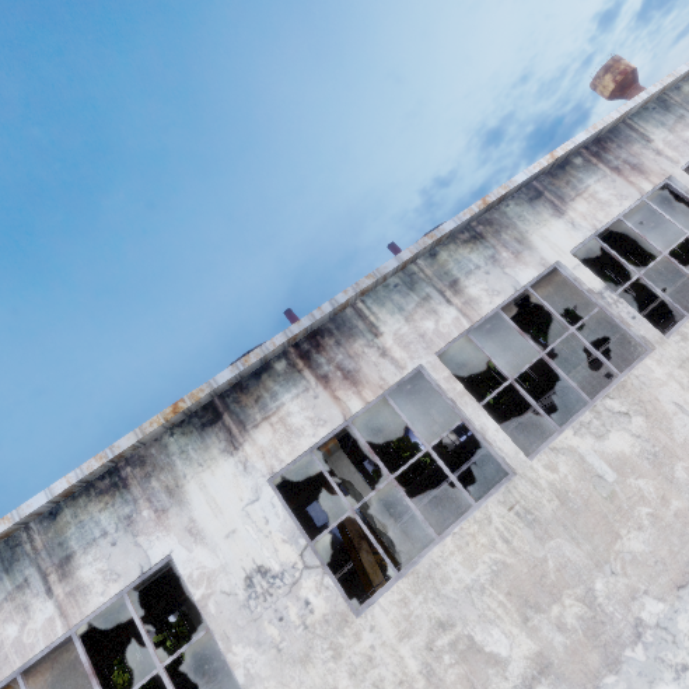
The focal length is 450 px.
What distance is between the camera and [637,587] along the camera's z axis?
26.0 ft

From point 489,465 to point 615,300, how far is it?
18.7 metres

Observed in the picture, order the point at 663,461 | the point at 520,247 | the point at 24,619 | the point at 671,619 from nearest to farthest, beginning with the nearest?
the point at 24,619 < the point at 671,619 < the point at 663,461 < the point at 520,247

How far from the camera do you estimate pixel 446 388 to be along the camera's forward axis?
900 centimetres

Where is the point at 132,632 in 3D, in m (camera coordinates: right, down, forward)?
(-9.53, 12.78, 20.22)

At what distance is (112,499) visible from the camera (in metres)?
7.95

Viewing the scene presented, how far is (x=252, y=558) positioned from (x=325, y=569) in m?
1.26

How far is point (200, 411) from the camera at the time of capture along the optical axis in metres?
8.59

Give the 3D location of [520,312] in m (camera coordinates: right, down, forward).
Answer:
(11.54, -2.16, 30.29)

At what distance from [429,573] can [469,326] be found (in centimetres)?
472

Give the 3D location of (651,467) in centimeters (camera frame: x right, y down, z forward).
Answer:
(560, 222, 866)

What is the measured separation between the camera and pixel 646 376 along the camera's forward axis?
931 cm

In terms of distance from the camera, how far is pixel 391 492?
108 ft

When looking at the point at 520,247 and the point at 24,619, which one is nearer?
the point at 24,619

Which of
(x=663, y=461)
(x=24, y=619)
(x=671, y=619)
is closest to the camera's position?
(x=24, y=619)

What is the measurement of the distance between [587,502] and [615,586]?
130 centimetres

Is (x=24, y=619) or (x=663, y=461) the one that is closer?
(x=24, y=619)

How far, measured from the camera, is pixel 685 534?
27.2 ft

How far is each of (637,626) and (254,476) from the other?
6720 millimetres

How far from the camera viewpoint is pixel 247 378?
29.1ft

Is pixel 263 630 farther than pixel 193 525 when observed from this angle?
No

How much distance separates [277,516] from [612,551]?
5769 millimetres

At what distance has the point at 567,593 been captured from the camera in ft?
25.7
